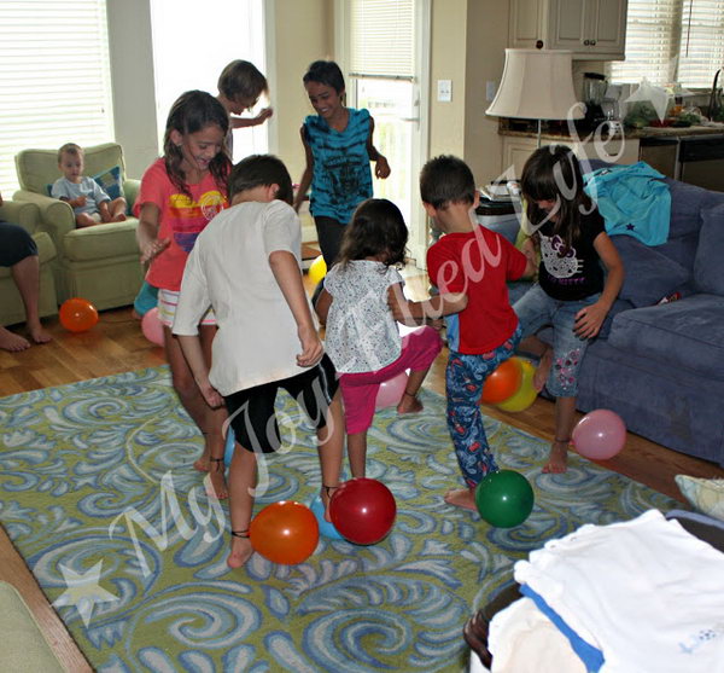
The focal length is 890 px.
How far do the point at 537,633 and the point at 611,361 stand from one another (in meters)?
2.49

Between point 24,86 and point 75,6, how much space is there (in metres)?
0.63

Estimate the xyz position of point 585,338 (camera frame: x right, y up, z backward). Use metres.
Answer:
(0.79, -0.01, -3.14)

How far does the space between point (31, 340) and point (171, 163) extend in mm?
2513

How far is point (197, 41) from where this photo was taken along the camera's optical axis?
6.45m

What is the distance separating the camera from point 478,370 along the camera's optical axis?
2840 millimetres

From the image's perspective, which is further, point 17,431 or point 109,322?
point 109,322

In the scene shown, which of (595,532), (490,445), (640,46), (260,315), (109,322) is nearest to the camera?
(595,532)

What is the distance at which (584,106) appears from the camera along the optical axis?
589 cm

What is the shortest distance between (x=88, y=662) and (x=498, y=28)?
4.88 metres

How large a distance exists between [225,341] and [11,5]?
14.1 ft

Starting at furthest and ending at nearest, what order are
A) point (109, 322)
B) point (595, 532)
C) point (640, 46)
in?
point (640, 46)
point (109, 322)
point (595, 532)

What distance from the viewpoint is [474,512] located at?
9.89 feet

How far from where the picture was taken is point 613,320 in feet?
12.3

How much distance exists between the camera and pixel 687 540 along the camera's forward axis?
1.46 metres

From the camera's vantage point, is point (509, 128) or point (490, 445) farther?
point (509, 128)

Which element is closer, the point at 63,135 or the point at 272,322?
the point at 272,322

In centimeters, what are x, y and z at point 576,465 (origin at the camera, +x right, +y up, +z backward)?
(81, -49, -336)

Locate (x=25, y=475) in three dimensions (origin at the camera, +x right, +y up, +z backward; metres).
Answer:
(-1.26, -0.52, -3.32)

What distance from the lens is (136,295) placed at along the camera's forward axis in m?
5.60

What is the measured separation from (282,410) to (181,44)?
3.55m

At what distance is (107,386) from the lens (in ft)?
13.9

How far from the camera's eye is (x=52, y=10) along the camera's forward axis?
19.1ft
